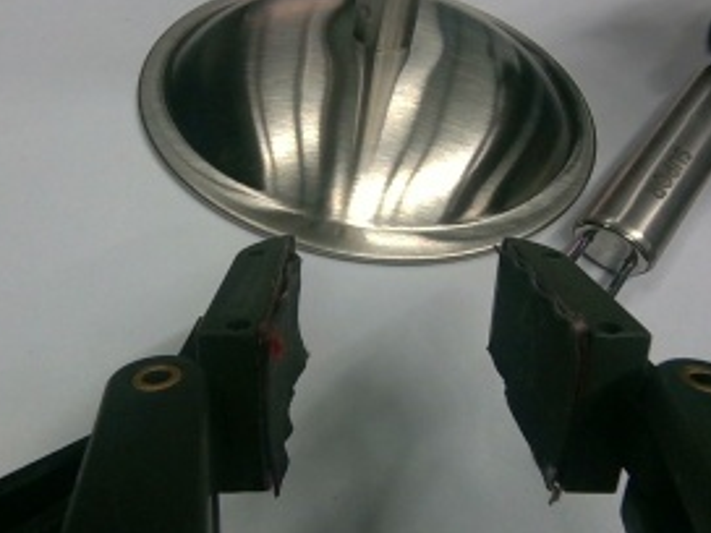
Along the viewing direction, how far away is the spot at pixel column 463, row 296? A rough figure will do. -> Approximately 15cm.
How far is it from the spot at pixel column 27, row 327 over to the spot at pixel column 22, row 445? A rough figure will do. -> Looks like 3cm.
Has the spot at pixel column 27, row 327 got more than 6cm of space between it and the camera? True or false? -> True
